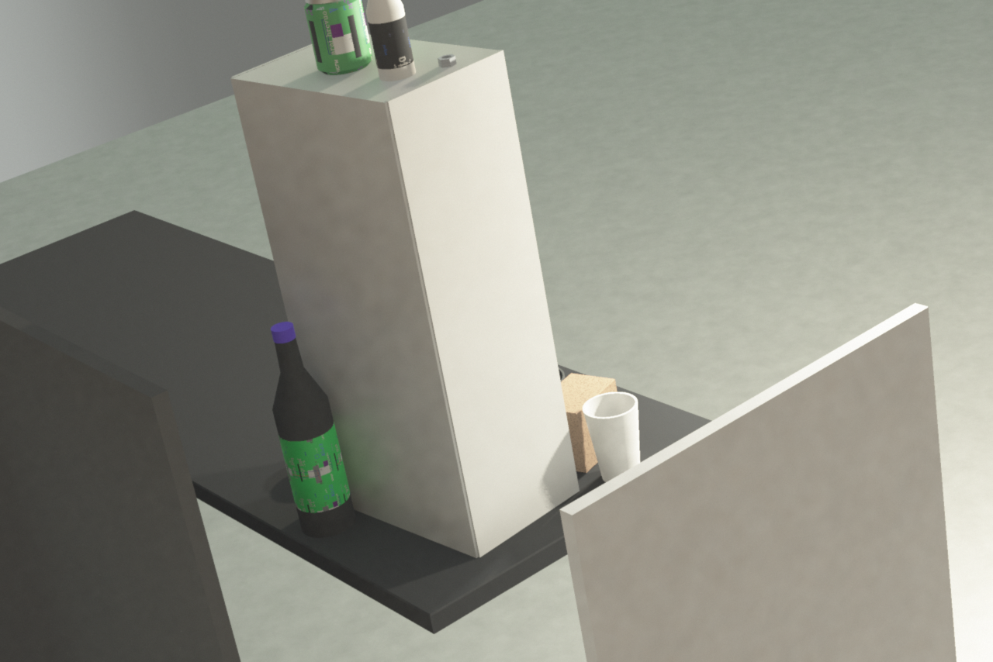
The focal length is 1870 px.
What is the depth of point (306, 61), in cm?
238.6
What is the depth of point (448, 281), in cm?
228.9
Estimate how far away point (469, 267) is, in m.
2.309
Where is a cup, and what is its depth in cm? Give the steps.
Position in the image: (614, 432)
Endpoints: (592, 441), (638, 428)
Apparent size = sqrt((638 - 592)**2 + (441 - 428)**2) = 48 px
Real size ~ 6.3 cm
Distance = focal length * real size / apparent size = 1870 * 6.3 / 48 = 245.4 cm
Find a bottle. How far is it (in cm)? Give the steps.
Position in the image: (309, 443)
Endpoints: (280, 322), (331, 535)
Apparent size = sqrt((331 - 280)**2 + (535 - 322)**2) = 219 px
Real size ~ 30.8 cm
Distance = focal length * real size / apparent size = 1870 * 30.8 / 219 = 263.0 cm
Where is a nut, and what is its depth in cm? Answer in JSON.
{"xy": [447, 60], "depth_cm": 225.0}
